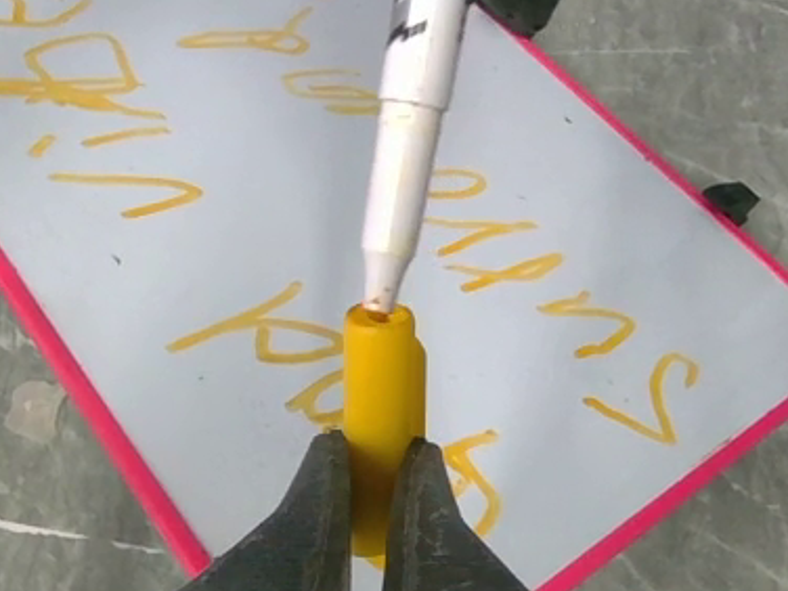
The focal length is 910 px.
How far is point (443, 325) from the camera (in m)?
0.307
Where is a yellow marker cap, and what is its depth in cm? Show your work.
Pixel: (380, 388)
Opposite edges: (346, 436), (420, 436)
Size in the image = 420 - 346 = 74 px
Real size ≈ 1.1 cm
Distance = focal length · real size / size in the image = 910 · 1.1 / 74 = 13.5 cm
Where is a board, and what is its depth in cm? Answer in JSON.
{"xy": [231, 141], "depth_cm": 33.3}
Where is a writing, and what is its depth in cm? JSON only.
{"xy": [42, 55], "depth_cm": 33.2}
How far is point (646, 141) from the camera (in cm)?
44.5
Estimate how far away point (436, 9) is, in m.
0.119
